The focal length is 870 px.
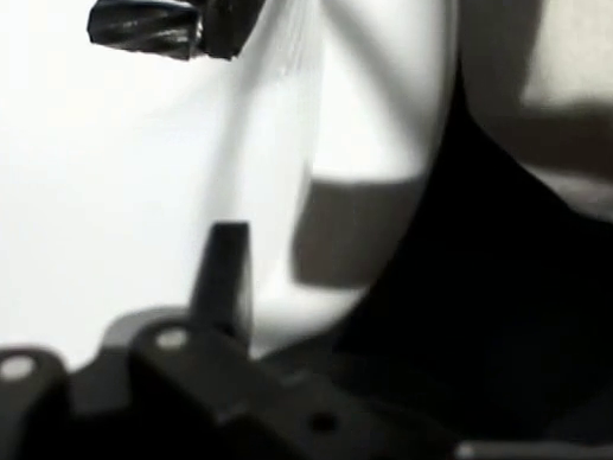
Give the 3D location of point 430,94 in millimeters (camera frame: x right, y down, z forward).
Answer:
(22, -24, 154)

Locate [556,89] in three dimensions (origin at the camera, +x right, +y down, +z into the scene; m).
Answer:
(0.072, -0.040, 0.246)

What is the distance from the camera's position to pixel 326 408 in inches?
3.76

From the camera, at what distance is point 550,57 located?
0.24 metres

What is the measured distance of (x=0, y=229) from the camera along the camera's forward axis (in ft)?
0.94

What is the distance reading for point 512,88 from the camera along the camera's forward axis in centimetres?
25.2

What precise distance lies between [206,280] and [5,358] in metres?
0.03

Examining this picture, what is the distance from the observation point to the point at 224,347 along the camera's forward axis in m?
0.12

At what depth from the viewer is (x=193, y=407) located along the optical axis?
10.3cm

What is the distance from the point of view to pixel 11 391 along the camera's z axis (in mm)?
105

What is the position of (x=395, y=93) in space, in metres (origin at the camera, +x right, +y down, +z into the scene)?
(0.016, -0.025, 0.154)

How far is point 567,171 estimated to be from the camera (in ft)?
0.91

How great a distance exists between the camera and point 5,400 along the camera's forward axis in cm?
10.3

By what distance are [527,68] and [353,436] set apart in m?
0.18
